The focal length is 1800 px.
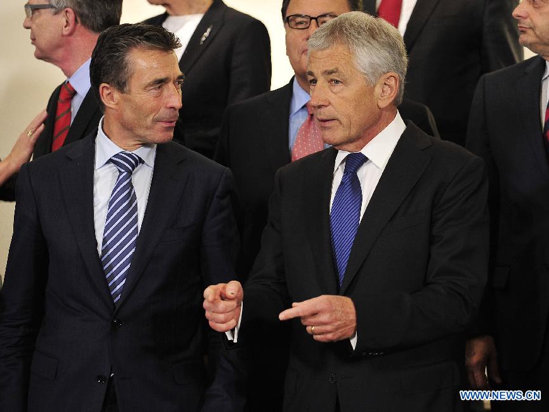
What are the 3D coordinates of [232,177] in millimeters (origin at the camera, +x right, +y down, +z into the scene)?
(-138, -93, 5871)

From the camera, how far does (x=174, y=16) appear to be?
328 inches

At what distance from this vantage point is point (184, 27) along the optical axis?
8188 millimetres

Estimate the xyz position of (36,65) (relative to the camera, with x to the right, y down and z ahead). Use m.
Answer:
(-1.38, -0.82, 10.44)

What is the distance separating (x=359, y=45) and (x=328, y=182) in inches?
16.3

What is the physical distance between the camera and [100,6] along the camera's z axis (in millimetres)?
7551

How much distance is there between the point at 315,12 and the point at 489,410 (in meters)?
2.33

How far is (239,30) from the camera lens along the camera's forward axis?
793 centimetres

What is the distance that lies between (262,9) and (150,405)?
5325 millimetres

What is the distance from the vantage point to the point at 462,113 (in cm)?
744

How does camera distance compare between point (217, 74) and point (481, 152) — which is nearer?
point (481, 152)

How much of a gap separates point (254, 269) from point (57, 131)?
2.15 m

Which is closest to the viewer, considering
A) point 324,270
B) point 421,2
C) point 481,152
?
point 324,270

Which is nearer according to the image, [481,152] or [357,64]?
[357,64]

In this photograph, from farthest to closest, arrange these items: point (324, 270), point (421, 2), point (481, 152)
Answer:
point (421, 2), point (481, 152), point (324, 270)

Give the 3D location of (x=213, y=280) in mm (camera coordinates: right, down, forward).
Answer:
(-192, 234, 5645)

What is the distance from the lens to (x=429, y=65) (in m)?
7.41

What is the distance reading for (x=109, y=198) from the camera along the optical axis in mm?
5668

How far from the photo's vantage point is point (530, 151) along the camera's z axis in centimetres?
603

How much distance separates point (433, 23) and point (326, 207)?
237 centimetres

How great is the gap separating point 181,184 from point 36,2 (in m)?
2.20

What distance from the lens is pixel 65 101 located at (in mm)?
7493

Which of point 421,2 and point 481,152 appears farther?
point 421,2
